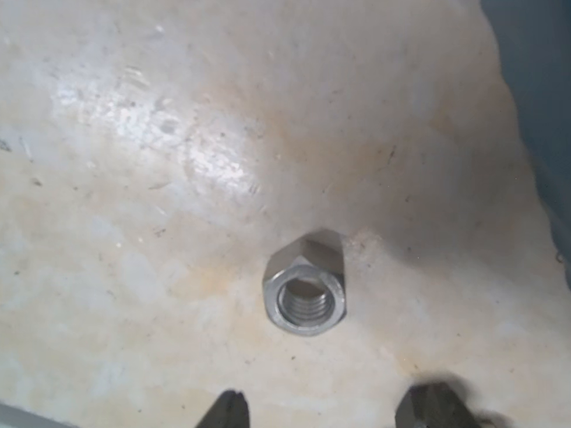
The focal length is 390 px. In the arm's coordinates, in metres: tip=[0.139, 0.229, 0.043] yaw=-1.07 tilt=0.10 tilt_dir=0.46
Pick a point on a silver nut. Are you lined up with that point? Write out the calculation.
Silver nut: at (302, 283)
Where the gripper would land: (341, 320)
Gap right in the picture ≈ -0.012 m
Gap up in the picture ≈ 0.008 m
Picture right, in the arm's axes = (cos(yaw), sin(yaw)) = (cos(-1.07), sin(-1.07)) = (0.480, -0.877)
Picture up, in the arm's axes = (-sin(yaw), cos(yaw)) = (0.877, 0.480)
Move = gap right · picture right + gap up · picture up = -0.012 · (0.480, -0.877) + 0.008 · (0.877, 0.480) = (0.001, 0.014) m
Goal = tip + move = (0.139, 0.229) + (0.001, 0.014) = (0.140, 0.243) m
Distance to move = √(0.001² + 0.014²) = 0.014 m
Lined up (within 0.02 m)? 0.014 < 0.02, so yes
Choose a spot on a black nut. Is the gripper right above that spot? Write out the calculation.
Black nut: at (411, 409)
Where the gripper would land: (341, 320)
Gap right in the picture ≈ 0.025 m
Gap up in the picture ≈ -0.041 m
Picture right, in the arm's axes = (cos(yaw), sin(yaw)) = (cos(-1.07), sin(-1.07)) = (0.480, -0.877)
Picture up, in the arm's axes = (-sin(yaw), cos(yaw)) = (0.877, 0.480)
Move = gap right · picture right + gap up · picture up = 0.025 · (0.480, -0.877) + (-0.041) · (0.877, 0.480) = (-0.024, -0.042) m
Goal = tip + move = (0.139, 0.229) + (-0.024, -0.042) = (0.115, 0.187) m
Distance to move = √((-0.024)² + (-0.042)²) = 0.048 m
Lined up (within 0.02 m)? 0.048 ≥ 0.02, so no
